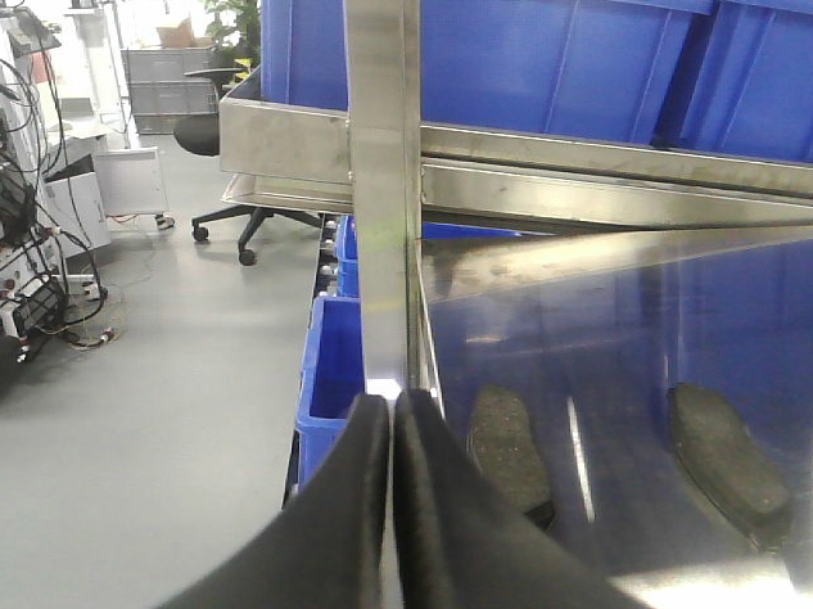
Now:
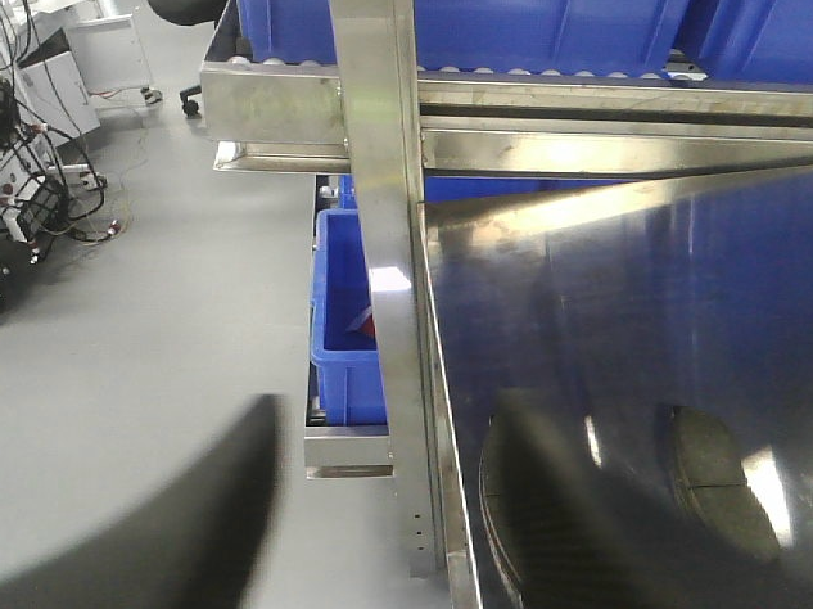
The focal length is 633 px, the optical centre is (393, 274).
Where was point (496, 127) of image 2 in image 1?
[492, 169]
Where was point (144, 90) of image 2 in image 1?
[158, 216]
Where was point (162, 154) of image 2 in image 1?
[166, 272]
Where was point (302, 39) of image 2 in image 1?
[317, 94]
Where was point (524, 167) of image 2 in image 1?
[518, 210]
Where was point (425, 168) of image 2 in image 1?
[424, 205]
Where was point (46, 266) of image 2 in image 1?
[33, 367]
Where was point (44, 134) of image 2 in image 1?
[56, 238]
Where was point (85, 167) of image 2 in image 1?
[89, 277]
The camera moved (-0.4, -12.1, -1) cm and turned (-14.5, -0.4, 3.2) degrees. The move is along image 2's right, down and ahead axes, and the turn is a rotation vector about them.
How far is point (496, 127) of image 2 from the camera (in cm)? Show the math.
Same point in image 1: (492, 169)
Lens distortion: small
Without the rotation = (492, 169) rotated by (14.5, 0.4, -3.2) degrees = (493, -13)
Disparity in y = -13 - 127 = -140 px
Pixels from centre = -13 - 274 = -287 px
Depth = (focal length * move down - pixels from centre * move ahead) / disparity = (633 * (-12.1) - (-287) * (-1)) / (-140) = (-7659.3 - 287) / (-140) = -7946.3 / (-140) = 56.8 cm
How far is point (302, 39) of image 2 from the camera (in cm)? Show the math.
Same point in image 1: (317, 94)
Lens distortion: small
Without the rotation = (317, 94) rotated by (14.5, 0.4, -3.2) degrees = (297, -91)
Disparity in y = -91 - 39 = -130 px
Pixels from centre = -91 - 274 = -365 px
Depth = (focal length * move down - pixels from centre * move ahead) / disparity = (633 * (-12.1) - (-365) * (-1)) / (-130) = (-7659.3 - 365) / (-130) = -8024.3 / (-130) = 61.7 cm
